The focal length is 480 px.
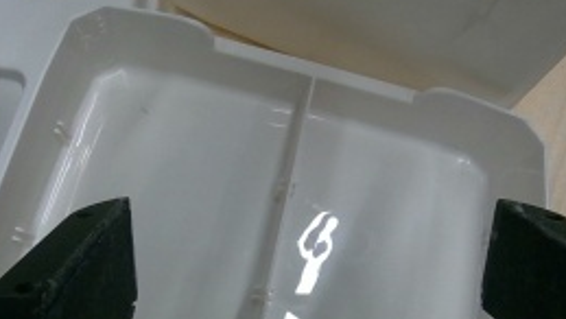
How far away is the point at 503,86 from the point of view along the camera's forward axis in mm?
167

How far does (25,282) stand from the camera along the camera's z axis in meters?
0.066

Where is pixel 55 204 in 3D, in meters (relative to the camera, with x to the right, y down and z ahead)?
(-0.082, 0.016, 0.167)

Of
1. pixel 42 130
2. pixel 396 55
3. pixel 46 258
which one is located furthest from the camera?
pixel 396 55

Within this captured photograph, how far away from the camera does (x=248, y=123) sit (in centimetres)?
18.8

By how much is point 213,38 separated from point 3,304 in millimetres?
123

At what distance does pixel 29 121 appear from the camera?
5.74 inches

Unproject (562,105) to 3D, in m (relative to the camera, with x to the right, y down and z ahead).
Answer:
(0.120, -0.023, 0.209)

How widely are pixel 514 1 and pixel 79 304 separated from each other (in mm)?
131

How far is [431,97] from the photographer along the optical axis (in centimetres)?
17.4

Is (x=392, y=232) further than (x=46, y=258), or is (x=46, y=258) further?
(x=392, y=232)

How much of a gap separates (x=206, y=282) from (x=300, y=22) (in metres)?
0.105

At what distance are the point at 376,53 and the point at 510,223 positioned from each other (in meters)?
0.104

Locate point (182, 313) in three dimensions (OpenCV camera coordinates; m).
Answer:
(-0.036, 0.055, 0.165)

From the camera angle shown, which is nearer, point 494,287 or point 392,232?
point 494,287

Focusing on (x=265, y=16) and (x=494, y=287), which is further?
(x=265, y=16)

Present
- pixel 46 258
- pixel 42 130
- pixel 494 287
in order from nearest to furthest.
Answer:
pixel 46 258
pixel 494 287
pixel 42 130

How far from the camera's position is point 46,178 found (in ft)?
0.542

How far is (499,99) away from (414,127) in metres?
0.032

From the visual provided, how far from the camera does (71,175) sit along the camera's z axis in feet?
0.562

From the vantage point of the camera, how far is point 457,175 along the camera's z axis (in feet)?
0.639

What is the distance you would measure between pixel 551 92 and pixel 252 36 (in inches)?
5.23

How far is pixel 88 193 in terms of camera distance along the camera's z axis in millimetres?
172
